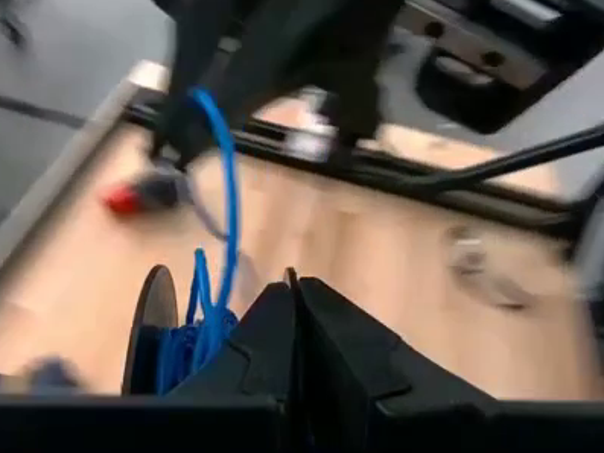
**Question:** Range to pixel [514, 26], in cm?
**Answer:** 15.1 centimeters

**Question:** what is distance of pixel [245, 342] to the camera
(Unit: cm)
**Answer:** 7.3 centimeters

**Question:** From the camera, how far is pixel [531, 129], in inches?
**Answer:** 89.4 inches

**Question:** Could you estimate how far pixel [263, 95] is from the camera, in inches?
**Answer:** 5.2 inches

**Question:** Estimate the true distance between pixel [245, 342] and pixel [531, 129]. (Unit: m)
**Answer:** 2.456 meters

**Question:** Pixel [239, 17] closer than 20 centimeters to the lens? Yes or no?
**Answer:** yes

